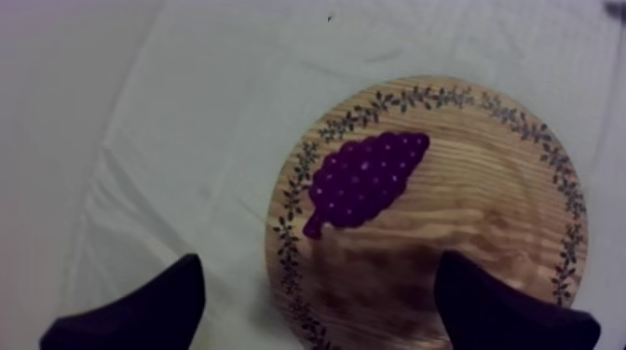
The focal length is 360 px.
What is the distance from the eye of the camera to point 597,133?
0.279 metres

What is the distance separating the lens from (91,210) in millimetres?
462

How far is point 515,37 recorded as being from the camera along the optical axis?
31.0 cm

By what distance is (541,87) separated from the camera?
11.88 inches

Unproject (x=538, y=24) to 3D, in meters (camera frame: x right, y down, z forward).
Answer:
(0.240, -0.163, 0.301)

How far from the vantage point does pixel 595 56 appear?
0.279 meters

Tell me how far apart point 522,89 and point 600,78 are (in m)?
0.099

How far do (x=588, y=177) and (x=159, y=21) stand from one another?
21.65 inches

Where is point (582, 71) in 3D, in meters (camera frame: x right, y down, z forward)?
(0.282, -0.112, 0.286)

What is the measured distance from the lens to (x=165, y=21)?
0.431 meters

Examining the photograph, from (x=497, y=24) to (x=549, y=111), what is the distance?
4.10 inches

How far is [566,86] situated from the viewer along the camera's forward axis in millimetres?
293

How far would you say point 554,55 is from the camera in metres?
0.297

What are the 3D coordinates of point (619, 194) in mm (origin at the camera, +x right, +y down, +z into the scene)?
(310, 16, 265)

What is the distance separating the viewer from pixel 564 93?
0.962 feet

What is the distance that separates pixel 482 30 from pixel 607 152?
18.3cm
